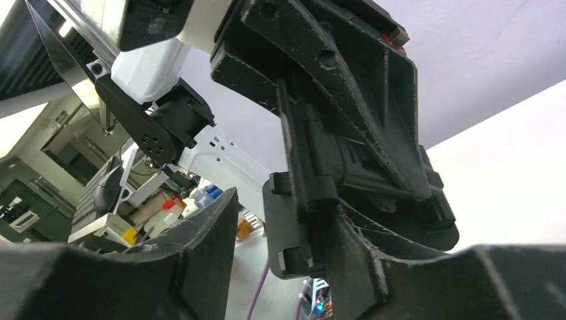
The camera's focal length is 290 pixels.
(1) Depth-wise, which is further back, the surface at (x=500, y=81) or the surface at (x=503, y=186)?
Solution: The surface at (x=500, y=81)
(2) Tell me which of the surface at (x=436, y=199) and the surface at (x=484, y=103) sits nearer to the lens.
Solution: The surface at (x=436, y=199)
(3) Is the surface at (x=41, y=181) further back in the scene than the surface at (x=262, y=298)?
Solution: Yes
